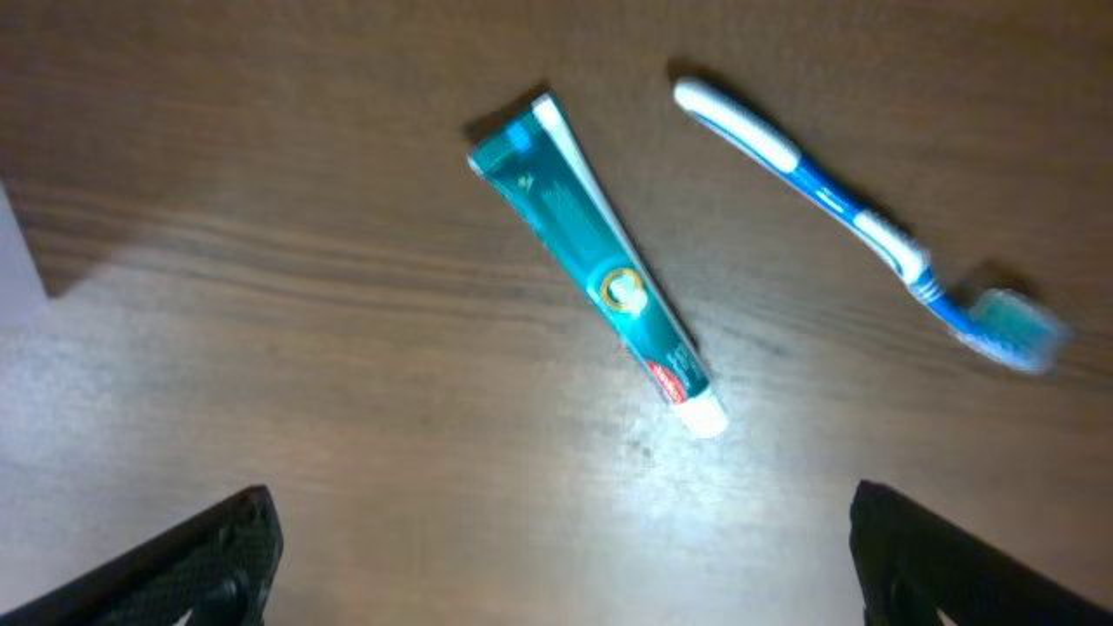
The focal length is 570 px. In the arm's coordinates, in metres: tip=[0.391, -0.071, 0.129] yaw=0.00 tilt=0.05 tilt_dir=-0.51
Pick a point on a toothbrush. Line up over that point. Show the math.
Toothbrush: at (1011, 331)
Where the gripper would land: (537, 246)
Offset right in the image ≈ 0.189 m
Offset up in the image ≈ -0.032 m
Image right, in the arm's axes = (cos(yaw), sin(yaw)) = (cos(0.00), sin(0.00)) = (1.000, 0.000)
Image up, in the arm's axes = (-sin(yaw), cos(yaw)) = (0.000, 1.000)
Move = offset right · image right + offset up · image up = 0.189 · (1.000, 0.000) + (-0.032) · (0.000, 1.000) = (0.189, -0.032) m
New position = tip + move = (0.391, -0.071) + (0.189, -0.032) = (0.580, -0.103) m
Distance to move = √(0.189² + (-0.032)²) = 0.192 m
Lined up to begin with (within 0.02 m)? 0.192 ≥ 0.02, so no
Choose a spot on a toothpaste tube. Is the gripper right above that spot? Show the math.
Toothpaste tube: at (527, 159)
Where the gripper would land: (537, 246)
Offset right in the image ≈ -0.004 m
Offset up in the image ≈ 0.035 m
Image right, in the arm's axes = (cos(yaw), sin(yaw)) = (cos(0.00), sin(0.00)) = (1.000, 0.000)
Image up, in the arm's axes = (-sin(yaw), cos(yaw)) = (0.000, 1.000)
Move = offset right · image right + offset up · image up = -0.004 · (1.000, 0.000) + 0.035 · (0.000, 1.000) = (-0.004, 0.035) m
New position = tip + move = (0.391, -0.071) + (-0.004, 0.035) = (0.387, -0.036) m
Distance to move = √((-0.004)² + 0.035²) = 0.035 m
Lined up (within 0.02 m)? 0.035 ≥ 0.02, so no
